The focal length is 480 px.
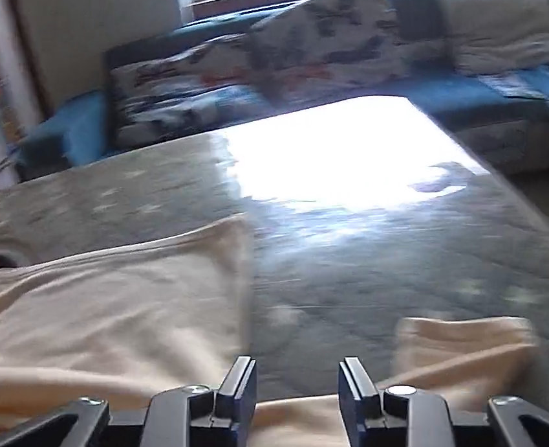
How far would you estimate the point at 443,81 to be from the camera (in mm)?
1785

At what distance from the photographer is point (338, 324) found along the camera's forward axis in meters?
0.30

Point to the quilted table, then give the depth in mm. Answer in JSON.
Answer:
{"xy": [425, 271], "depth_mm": 325}

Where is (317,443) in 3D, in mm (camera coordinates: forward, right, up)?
(188, 18, -93)

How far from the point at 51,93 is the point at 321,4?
1364 mm

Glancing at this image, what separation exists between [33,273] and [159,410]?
410 mm

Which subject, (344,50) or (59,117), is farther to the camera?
(344,50)

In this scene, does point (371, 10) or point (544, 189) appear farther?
point (371, 10)

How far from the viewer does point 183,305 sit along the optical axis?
335 millimetres

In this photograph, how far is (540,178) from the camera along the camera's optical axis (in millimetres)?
1623

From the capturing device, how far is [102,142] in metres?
1.78

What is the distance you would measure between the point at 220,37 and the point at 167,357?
1885 mm

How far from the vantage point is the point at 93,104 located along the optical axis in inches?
70.76

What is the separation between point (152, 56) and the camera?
2008 millimetres

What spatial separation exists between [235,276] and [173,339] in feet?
0.26

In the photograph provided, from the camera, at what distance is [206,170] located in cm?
56.7

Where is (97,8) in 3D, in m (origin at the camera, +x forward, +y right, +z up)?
(1.986, -0.837, 1.019)

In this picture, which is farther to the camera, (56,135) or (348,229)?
(56,135)
